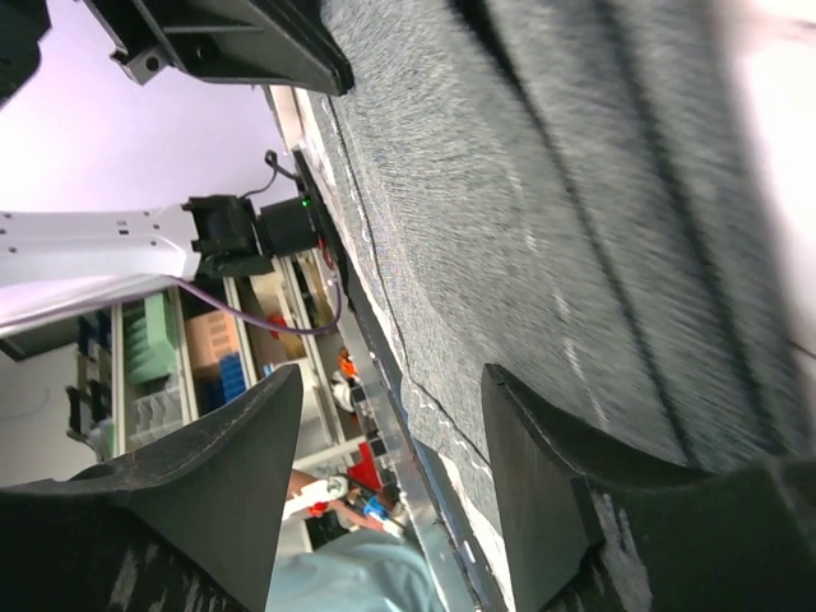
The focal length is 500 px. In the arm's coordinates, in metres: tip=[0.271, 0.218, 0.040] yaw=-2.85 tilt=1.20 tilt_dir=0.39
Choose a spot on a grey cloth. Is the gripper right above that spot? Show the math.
Grey cloth: pixel (553, 219)
Going straight down, the gripper lands at: (488, 340)
Gap right in the image ≈ 0.014 m
Gap up in the image ≈ 0.066 m
Image right, in the arm's axes = (cos(yaw), sin(yaw)) = (cos(-2.85), sin(-2.85)) = (-0.958, -0.287)
Image up, in the arm's axes = (-sin(yaw), cos(yaw)) = (0.287, -0.958)
Move = gap right × image right + gap up × image up = 0.014 × (-0.958, -0.287) + 0.066 × (0.287, -0.958) = (0.006, -0.067) m
Target = tip + move = (0.271, 0.218) + (0.006, -0.067) = (0.277, 0.151) m
Length of the move = √(0.006² + (-0.067)²) = 0.067 m
Lined up (within 0.02 m)? 0.067 ≥ 0.02, so no
